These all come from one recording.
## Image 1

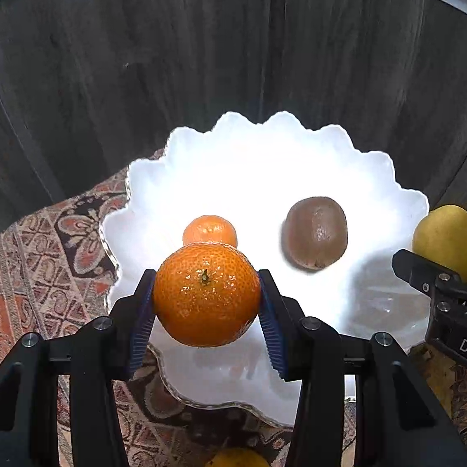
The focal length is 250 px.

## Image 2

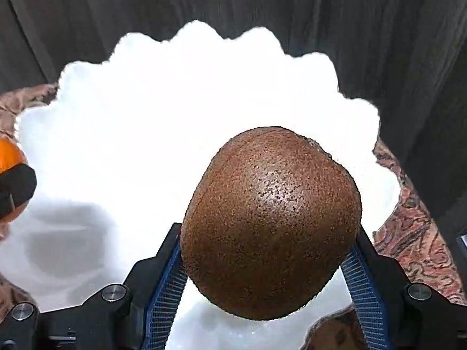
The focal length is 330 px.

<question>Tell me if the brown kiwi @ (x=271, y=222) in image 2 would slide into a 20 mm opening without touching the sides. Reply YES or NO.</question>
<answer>NO</answer>
